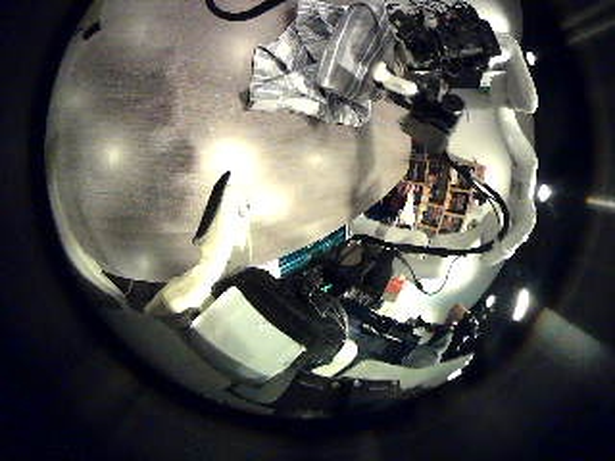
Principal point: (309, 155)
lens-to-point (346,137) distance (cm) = 36.4
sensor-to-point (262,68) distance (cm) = 20.1
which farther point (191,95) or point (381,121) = point (381,121)
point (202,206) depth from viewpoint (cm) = 16.4
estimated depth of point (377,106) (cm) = 48.3
